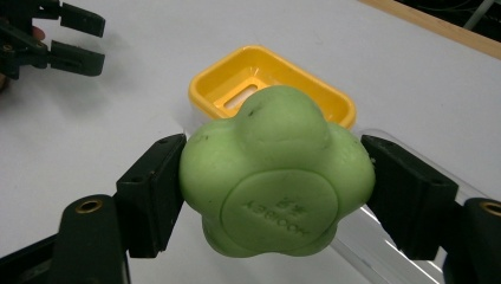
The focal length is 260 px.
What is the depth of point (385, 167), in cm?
7.9
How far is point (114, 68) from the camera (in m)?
0.284
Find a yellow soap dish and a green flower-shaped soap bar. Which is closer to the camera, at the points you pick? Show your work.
Yellow soap dish: at (253, 69), depth ≈ 26.2 cm
Green flower-shaped soap bar: at (277, 170), depth ≈ 7.0 cm
Comparison: 7.0 < 26.2
Closer to the camera: green flower-shaped soap bar
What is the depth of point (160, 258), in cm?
17.7
